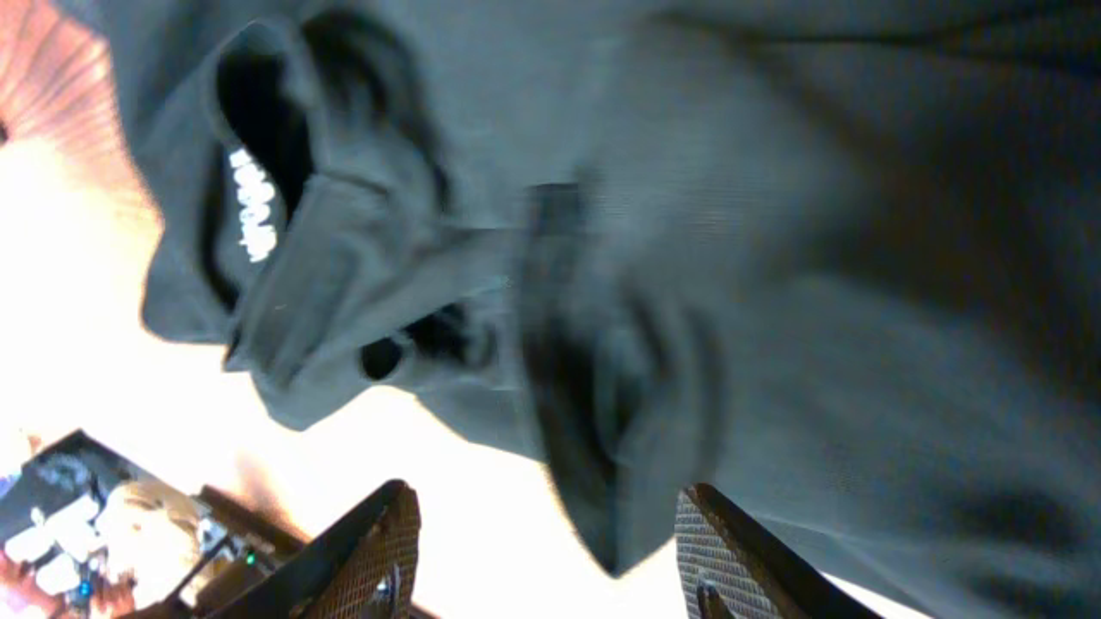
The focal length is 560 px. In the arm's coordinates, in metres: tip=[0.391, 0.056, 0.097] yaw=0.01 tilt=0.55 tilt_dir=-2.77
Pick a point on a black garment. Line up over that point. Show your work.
Black garment: at (781, 281)
Where the gripper would land: (668, 326)
Offset right in the picture ≈ 0.022 m
Offset up in the picture ≈ 0.019 m
Picture right, in the arm's axes = (cos(yaw), sin(yaw)) = (cos(0.01), sin(0.01)) = (1.000, 0.010)
Picture up, in the arm's axes = (-sin(yaw), cos(yaw)) = (-0.010, 1.000)
Move = offset right * picture right + offset up * picture up = 0.022 * (1.000, 0.010) + 0.019 * (-0.010, 1.000) = (0.022, 0.019) m
New position = tip + move = (0.391, 0.056) + (0.022, 0.019) = (0.413, 0.075) m
Distance to move = sqrt(0.022^2 + 0.019^2) = 0.029 m
Lined up to begin with (within 0.02 m)? 0.029 >= 0.02, so no
